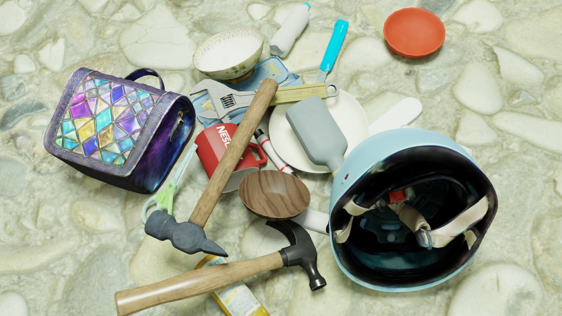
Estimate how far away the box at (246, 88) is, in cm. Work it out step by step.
Opposite edges: (195, 113), (300, 76)
True size across the line of sight ≈ 21.7 cm
Size in the image = √((300 − 195)² + (113 − 76)²) = 111 px
Focal length ≈ 400 px
Depth = focal length × true size / size in the image = 400 × 21.7 / 111 = 78.2 cm
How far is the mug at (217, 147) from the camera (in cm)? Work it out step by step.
Opposite edges: (205, 128), (246, 175)
True size across the line of sight ≈ 11.2 cm
Size in the image = √((246 − 205)² + (175 − 128)²) = 62 px
Depth = focal length × true size / size in the image = 400 × 11.2 / 62 = 72.3 cm
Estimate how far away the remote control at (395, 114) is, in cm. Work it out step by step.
Opposite edges: (369, 136), (417, 99)
True size across the line of sight ≈ 11.5 cm
Size in the image = √((417 − 369)² + (136 − 99)²) = 61 px
Depth = focal length × true size / size in the image = 400 × 11.5 / 61 = 75.4 cm
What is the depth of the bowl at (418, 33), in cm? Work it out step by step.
Opposite edges: (383, 32), (445, 32)
True size across the line of sight ≈ 12.7 cm
Size in the image = 445 − 383 = 62 px
Depth = focal length × true size / size in the image = 400 × 12.7 / 62 = 81.9 cm
